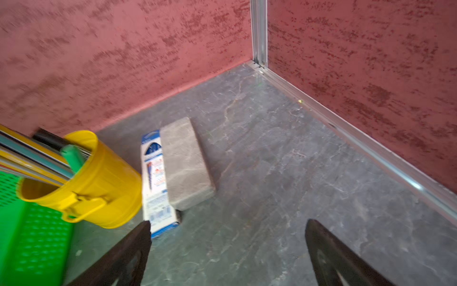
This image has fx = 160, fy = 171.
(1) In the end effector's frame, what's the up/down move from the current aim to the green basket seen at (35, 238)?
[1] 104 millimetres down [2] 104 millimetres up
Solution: 1
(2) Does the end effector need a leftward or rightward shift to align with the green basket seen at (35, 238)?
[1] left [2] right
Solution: 1
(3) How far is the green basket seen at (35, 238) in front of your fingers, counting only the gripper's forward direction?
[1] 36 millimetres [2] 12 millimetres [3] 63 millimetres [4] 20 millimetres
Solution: 3
